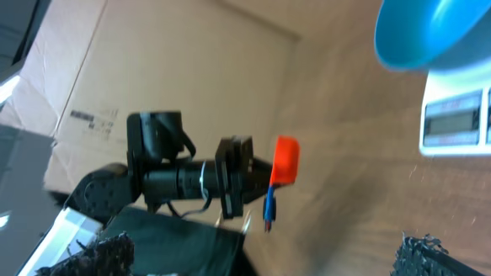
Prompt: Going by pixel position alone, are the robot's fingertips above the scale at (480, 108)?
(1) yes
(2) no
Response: (2)

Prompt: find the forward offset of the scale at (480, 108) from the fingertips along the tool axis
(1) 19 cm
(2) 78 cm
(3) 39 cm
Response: (1)

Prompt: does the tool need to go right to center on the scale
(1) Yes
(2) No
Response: (1)

